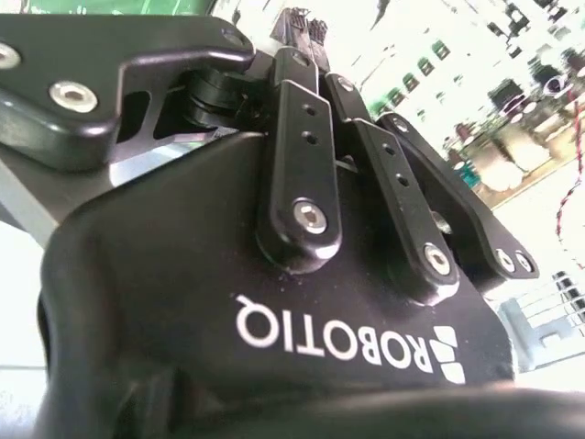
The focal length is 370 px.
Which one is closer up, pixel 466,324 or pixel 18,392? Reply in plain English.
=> Pixel 466,324 sits closer.
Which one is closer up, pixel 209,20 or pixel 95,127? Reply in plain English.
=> Pixel 95,127 sits closer.
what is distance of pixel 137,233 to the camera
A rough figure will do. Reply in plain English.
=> It's about 0.06 m away.
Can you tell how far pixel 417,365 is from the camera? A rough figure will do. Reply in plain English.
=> I'd estimate 0.07 m.
